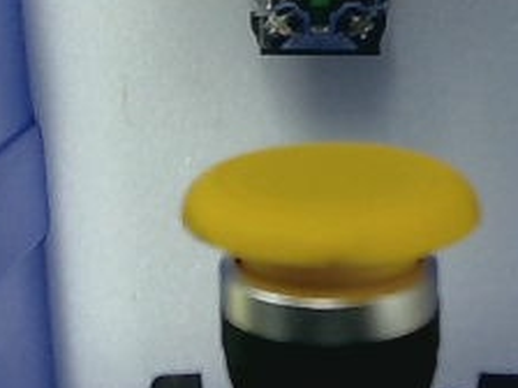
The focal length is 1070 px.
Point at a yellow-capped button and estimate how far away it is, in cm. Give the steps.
Pixel: (345, 213)
Edges: (183, 214), (479, 214)
Apparent size = 479 - 183 = 296 px
Real size: about 4.2 cm
Distance = focal length * real size / apparent size = 1070 * 4.2 / 296 = 15.2 cm
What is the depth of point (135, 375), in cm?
30.4
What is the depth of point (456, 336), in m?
0.299
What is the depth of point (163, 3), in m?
0.288
